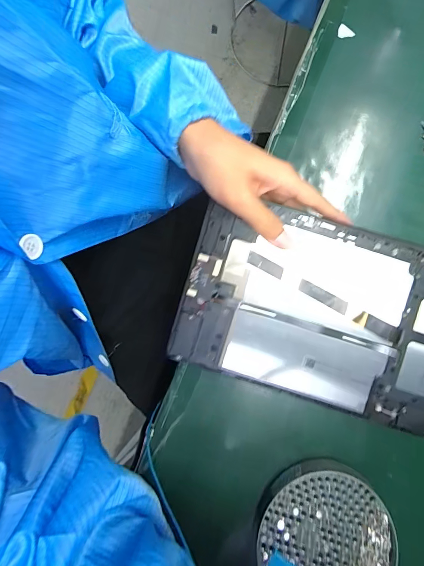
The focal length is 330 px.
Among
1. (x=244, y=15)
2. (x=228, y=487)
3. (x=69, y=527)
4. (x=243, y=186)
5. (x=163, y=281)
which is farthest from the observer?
(x=244, y=15)

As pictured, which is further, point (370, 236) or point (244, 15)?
point (244, 15)

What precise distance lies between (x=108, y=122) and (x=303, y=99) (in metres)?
0.208

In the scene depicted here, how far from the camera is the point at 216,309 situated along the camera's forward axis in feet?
0.958

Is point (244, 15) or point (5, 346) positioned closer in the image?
point (5, 346)

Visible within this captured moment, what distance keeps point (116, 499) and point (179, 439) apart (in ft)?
0.201

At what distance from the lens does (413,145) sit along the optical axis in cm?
29.6

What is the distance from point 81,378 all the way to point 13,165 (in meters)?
0.894

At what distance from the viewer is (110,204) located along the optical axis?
0.295m

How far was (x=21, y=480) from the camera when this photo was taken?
1.096 feet

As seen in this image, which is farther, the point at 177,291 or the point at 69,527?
the point at 177,291

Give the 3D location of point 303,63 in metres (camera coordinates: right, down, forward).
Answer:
(0.100, -0.243, 0.313)

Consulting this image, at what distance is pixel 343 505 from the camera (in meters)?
0.309

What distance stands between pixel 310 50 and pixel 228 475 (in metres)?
0.435

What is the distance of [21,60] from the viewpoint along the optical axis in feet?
0.614

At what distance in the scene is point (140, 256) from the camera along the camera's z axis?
1.573 ft

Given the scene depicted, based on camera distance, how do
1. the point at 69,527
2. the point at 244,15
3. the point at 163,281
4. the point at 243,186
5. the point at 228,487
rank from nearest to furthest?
1. the point at 243,186
2. the point at 69,527
3. the point at 228,487
4. the point at 163,281
5. the point at 244,15

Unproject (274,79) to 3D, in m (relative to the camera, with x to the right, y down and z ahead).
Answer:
(0.209, -0.685, 0.975)

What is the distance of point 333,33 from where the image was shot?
30.8 cm

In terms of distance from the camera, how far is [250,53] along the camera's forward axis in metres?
1.023

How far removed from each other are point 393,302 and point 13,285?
0.986 ft

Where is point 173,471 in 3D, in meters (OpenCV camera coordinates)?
(-0.028, 0.160, 0.337)

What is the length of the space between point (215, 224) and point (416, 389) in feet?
0.726
